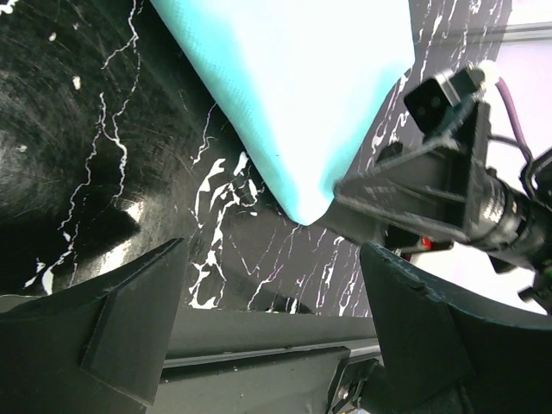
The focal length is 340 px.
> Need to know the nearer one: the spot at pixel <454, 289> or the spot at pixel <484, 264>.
The spot at pixel <454, 289>
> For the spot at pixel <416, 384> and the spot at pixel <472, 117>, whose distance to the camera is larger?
The spot at pixel <472, 117>
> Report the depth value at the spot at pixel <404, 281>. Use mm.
103 mm
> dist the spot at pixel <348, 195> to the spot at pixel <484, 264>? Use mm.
629 mm
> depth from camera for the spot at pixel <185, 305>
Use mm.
189 mm
